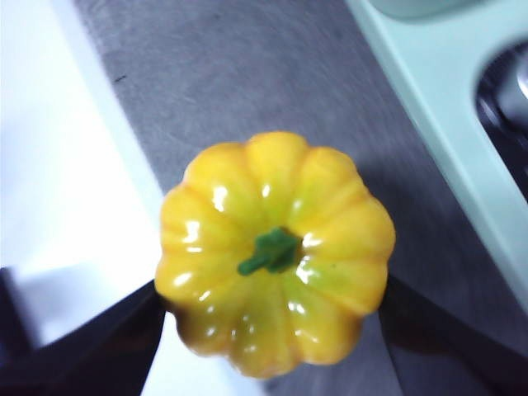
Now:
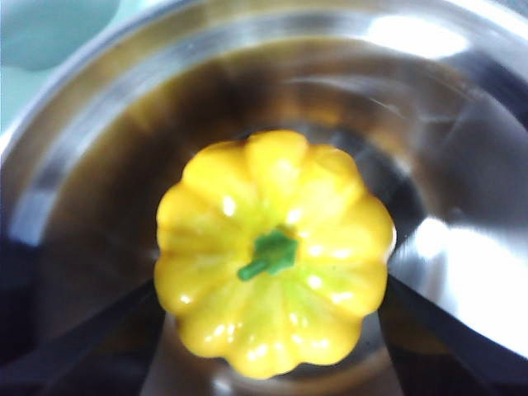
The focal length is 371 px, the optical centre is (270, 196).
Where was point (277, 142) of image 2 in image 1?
moved
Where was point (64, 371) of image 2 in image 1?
on the gripper
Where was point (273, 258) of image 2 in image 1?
moved
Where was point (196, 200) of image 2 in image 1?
moved
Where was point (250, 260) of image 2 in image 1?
moved
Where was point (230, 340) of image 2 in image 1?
moved
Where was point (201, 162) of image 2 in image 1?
moved
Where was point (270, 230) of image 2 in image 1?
moved
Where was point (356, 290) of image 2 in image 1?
moved
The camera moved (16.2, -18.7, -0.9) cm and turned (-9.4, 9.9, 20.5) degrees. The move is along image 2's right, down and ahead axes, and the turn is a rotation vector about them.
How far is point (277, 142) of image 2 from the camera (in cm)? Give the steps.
Match in image 1: it moved, so can't triangulate
Estimated depth ≈ 10.7 cm
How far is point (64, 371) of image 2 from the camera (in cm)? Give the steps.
Match in image 1: it moves with the camera, so can't triangulate
Estimated depth ≈ 7.1 cm
